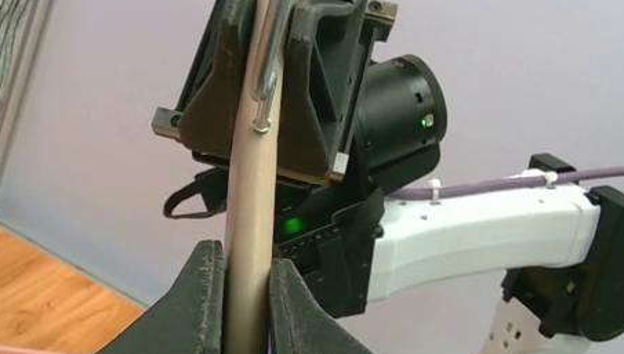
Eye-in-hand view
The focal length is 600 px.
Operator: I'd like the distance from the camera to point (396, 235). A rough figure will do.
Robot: 369mm
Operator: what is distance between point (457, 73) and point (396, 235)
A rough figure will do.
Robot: 477mm
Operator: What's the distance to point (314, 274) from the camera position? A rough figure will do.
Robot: 333mm
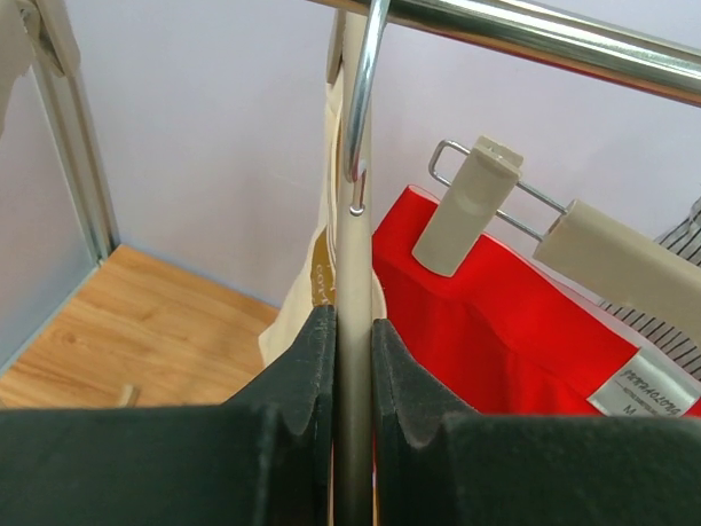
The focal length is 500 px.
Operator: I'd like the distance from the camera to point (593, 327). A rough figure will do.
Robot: 213mm
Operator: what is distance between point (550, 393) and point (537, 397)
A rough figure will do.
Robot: 6mm
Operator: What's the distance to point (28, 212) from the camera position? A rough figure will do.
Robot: 553mm
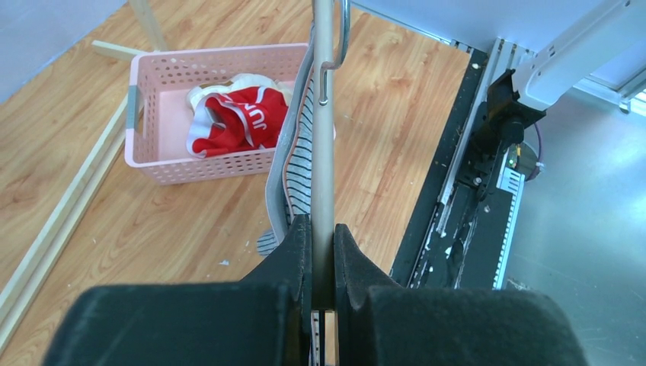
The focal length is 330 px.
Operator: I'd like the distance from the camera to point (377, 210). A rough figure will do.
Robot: 538mm
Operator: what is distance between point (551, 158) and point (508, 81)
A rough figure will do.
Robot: 225mm
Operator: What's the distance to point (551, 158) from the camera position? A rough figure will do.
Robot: 620mm
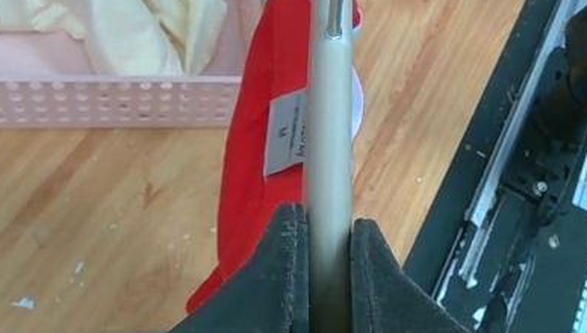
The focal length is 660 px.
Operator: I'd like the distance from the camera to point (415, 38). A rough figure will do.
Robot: 657mm
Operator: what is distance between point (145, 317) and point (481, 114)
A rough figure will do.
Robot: 370mm
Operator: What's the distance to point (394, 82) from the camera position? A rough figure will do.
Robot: 625mm
